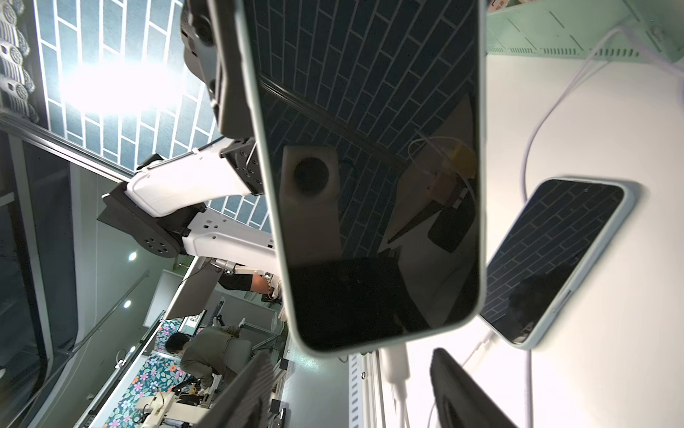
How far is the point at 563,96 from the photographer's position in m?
0.275

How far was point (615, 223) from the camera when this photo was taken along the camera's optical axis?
7.25 inches

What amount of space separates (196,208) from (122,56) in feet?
1.369

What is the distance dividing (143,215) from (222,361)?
1923 mm

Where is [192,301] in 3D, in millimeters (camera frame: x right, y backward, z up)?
(-492, -780, -247)

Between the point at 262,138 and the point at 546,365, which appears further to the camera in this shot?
the point at 546,365

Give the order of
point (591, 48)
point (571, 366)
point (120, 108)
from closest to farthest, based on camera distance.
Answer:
point (571, 366)
point (591, 48)
point (120, 108)

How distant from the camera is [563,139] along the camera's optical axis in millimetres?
255

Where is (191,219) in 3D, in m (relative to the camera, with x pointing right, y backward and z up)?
(-0.227, -0.360, 0.000)

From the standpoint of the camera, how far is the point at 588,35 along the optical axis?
23.7 cm

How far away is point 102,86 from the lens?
0.537m

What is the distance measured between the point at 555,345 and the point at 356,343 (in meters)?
0.202

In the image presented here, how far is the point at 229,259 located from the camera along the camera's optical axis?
0.383 m

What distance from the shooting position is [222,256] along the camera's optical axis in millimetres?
381

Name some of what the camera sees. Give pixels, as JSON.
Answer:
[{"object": "dark screen", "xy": [369, 166]}]

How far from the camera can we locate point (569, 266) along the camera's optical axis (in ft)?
0.636

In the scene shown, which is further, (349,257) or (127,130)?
(127,130)

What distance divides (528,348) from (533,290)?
45 millimetres
